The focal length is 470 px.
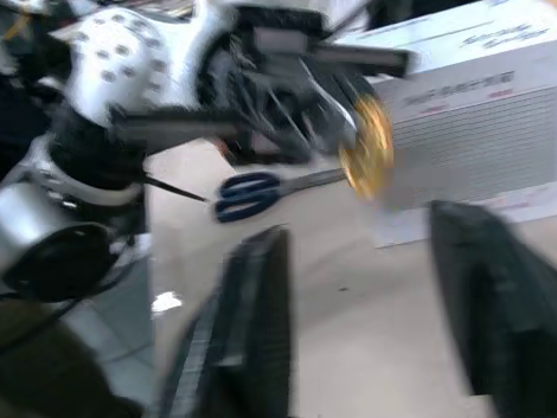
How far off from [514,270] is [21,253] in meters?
0.322

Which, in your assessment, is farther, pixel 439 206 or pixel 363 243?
pixel 363 243

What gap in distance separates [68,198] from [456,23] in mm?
316

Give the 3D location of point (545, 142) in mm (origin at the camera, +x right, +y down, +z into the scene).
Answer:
(188, -47, 315)

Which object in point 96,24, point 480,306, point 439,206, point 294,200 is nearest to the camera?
point 480,306

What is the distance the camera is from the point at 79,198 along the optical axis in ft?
1.064

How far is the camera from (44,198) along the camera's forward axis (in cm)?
32.4

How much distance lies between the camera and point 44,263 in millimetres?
325

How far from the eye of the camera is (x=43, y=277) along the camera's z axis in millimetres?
330

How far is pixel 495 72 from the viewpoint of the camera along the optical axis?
0.976 ft

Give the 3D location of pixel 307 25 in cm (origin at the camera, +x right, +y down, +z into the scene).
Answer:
(1.2, -7.2, 18.2)

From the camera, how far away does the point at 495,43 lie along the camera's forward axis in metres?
0.303

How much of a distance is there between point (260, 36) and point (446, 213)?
112mm

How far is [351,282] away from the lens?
361mm

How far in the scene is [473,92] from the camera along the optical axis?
0.308 metres

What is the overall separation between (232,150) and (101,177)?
15.3cm

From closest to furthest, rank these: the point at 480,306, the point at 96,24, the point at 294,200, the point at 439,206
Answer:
the point at 480,306
the point at 439,206
the point at 96,24
the point at 294,200

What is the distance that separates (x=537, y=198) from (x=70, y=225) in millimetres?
337

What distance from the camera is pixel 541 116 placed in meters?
0.305

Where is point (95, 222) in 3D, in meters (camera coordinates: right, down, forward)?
(-0.127, 0.009, 0.334)

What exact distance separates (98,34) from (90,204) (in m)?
0.116

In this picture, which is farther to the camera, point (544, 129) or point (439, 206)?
point (544, 129)

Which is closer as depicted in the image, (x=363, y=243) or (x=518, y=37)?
(x=518, y=37)
